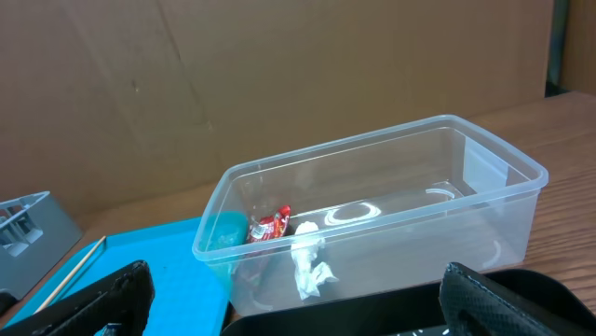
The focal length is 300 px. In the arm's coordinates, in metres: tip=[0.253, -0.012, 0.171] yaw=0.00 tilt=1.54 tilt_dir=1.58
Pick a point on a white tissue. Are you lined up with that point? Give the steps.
White tissue: at (311, 278)
Spot straight below the gripper: below the picture
Offset right in the picture ~ -0.024 m
Offset up in the picture ~ 0.142 m
Picture right, in the arm's axes = (cos(yaw), sin(yaw)) = (cos(0.00), sin(0.00)) = (1.000, 0.000)
Picture up, in the arm's axes = (-sin(yaw), cos(yaw)) = (0.000, 1.000)
Move = offset right * picture right + offset up * picture up = -0.024 * (1.000, 0.000) + 0.142 * (0.000, 1.000) = (-0.024, 0.142) m
New position = tip + move = (0.253, -0.012) + (-0.024, 0.142) = (0.229, 0.130) m
Distance to move = sqrt((-0.024)**2 + 0.142**2) = 0.144 m
Lined up (within 0.02 m)? 0.144 >= 0.02, so no
